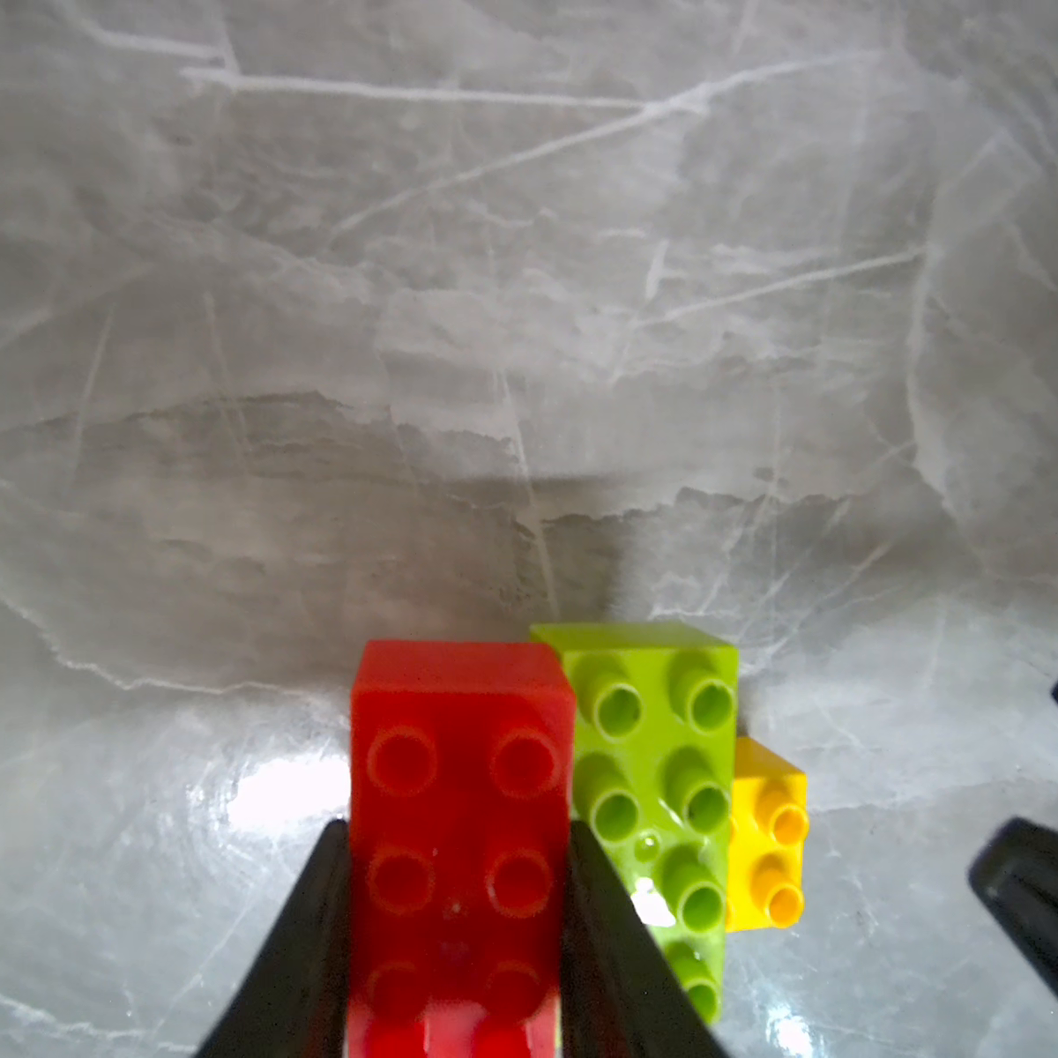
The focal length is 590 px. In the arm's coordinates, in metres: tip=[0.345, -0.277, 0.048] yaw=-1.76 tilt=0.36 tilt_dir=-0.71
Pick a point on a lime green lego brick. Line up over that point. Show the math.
Lime green lego brick: at (653, 677)
Spot straight below the gripper: (453, 859)
Offset right in the image ≈ 0.037 m
Offset up in the image ≈ 0.022 m
Image right, in the arm's axes = (cos(yaw), sin(yaw)) = (cos(-1.76), sin(-1.76)) = (-0.188, -0.982)
Image up, in the arm's axes = (-sin(yaw), cos(yaw)) = (0.982, -0.188)
Move = offset right × image right + offset up × image up = 0.037 × (-0.188, -0.982) + 0.022 × (0.982, -0.188) = (0.015, -0.040) m
Goal = tip + move = (0.345, -0.277) + (0.015, -0.040) = (0.360, -0.317) m
Length of the move = √(0.015² + (-0.040)²) = 0.043 m
Lined up already (within 0.02 m)? 0.043 ≥ 0.02, so no
